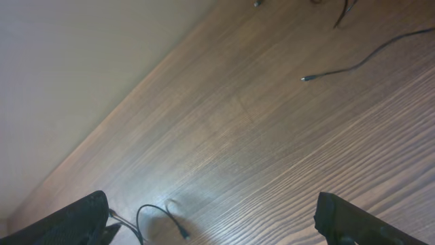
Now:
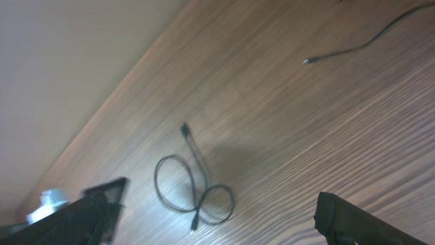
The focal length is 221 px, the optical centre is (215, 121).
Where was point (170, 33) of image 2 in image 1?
[180, 51]
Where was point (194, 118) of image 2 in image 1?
[197, 128]
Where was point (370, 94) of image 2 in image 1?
[362, 109]
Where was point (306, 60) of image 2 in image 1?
[303, 79]
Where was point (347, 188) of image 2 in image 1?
[343, 195]
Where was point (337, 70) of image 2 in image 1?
[332, 87]
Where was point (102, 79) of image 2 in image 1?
[111, 90]
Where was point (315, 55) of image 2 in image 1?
[311, 74]
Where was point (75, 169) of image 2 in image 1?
[74, 177]
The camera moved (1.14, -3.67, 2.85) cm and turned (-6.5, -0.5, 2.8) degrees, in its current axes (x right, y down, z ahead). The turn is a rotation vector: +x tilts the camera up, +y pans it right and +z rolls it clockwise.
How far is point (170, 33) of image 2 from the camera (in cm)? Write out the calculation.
In image 1: (180, 51)
Lens distortion: small
Corrected for the turn = (180, 51) rotated by (6.5, 0.5, -2.8) degrees = (176, 24)
Disparity in y = 24 − 33 = -9 px, too small to triangulate
Depth ≈ 63.9 cm
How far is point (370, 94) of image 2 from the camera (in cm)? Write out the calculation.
In image 1: (362, 109)
Lens distortion: small
Corrected for the turn = (362, 109) rotated by (6.5, 0.5, -2.8) degrees = (366, 76)
Disparity in y = 76 − 94 = -18 px
Pixels from centre = 76 − 121 = -45 px
Depth = (focal length × move down − pixels from centre × move ahead) / disparity = (221 × (-3.67) − (-45) × 2.85) / (-18) = (-811.07 − (-128.25)) / (-18) = -682.82 / (-18) = 37.9 cm
